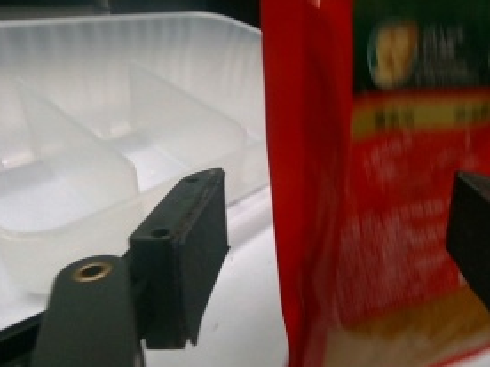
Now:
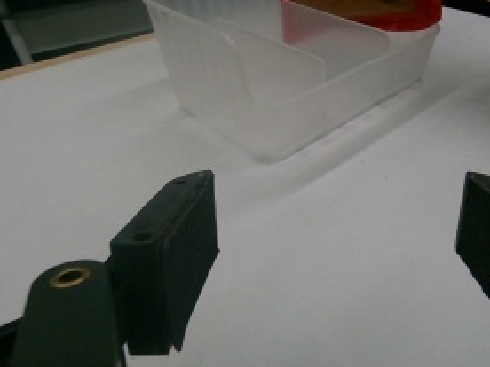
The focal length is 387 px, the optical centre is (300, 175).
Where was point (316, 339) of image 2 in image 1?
out of view
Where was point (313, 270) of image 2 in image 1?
out of view
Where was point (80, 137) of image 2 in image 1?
out of view
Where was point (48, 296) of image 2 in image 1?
on the gripper
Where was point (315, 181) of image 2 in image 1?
hidden
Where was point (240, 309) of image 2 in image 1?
out of view
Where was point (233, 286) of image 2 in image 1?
out of view
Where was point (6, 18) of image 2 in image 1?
out of view
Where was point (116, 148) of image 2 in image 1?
out of view
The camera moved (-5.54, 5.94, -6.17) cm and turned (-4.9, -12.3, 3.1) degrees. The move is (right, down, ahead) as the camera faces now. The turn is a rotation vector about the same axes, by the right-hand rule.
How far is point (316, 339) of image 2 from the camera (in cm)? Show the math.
Same point in image 1: out of view, so can't triangulate
Estimated depth: about 18.0 cm
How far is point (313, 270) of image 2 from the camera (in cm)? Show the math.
Same point in image 1: out of view, so can't triangulate
Estimated depth: about 20.9 cm
